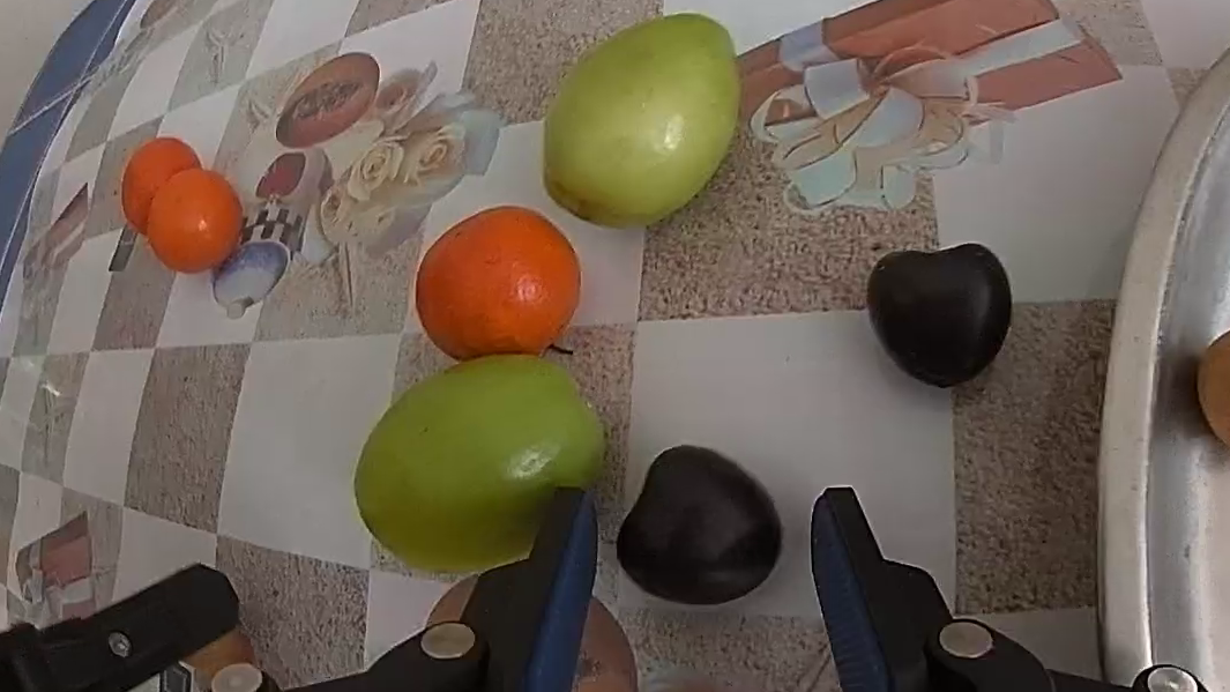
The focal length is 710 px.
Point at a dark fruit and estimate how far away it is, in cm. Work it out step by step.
Pixel: (698, 541)
Edges: (635, 500), (774, 566)
Apparent span = sqrt((774 - 635)**2 + (566 - 500)**2) = 154 px
Actual span ~ 2.7 cm
Depth = focal length * actual span / apparent span = 710 * 2.7 / 154 = 12.4 cm
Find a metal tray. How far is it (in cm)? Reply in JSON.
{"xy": [1163, 180], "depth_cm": 9.9}
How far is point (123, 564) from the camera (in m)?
0.18
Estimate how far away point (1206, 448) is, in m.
0.11
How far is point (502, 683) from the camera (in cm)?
7.2
